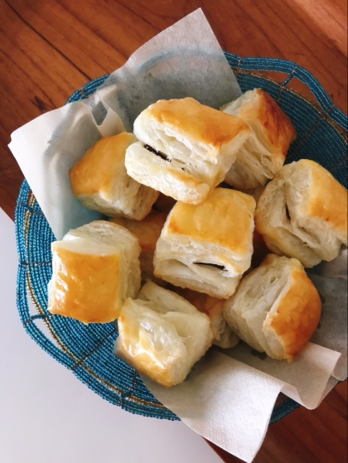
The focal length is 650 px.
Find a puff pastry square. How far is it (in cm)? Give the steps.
Position in the image: (183, 147)
Opposite edges: (125, 162), (248, 131)
Size in pixels = √((248 - 125)² + (162 - 131)²) = 127 px
Real size ≈ 5.6 cm
Depth = focal length · real size / size in pixels = 650 · 5.6 / 127 = 28.7 cm
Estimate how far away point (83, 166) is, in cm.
31.3
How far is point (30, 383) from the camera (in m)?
0.32
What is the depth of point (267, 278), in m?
0.31
